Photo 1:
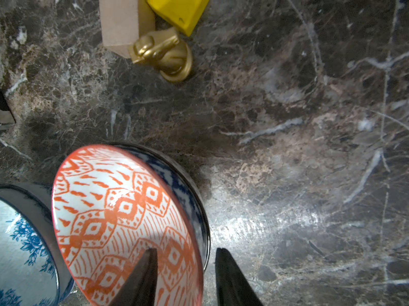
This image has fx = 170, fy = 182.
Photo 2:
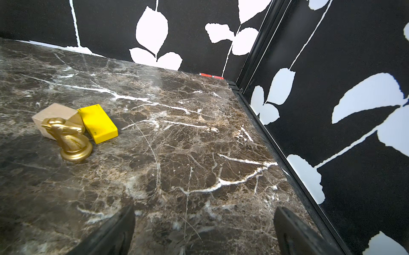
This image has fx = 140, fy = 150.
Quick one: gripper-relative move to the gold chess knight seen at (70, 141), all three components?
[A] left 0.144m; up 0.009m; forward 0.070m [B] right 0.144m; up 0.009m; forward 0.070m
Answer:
A
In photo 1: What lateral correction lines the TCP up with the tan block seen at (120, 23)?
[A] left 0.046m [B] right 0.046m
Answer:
A
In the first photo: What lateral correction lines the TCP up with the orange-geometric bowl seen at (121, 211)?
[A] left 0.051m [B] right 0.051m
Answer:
A
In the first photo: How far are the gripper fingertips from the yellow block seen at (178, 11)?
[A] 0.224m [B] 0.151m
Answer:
B
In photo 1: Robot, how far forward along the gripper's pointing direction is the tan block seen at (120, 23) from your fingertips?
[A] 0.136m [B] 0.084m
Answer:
B
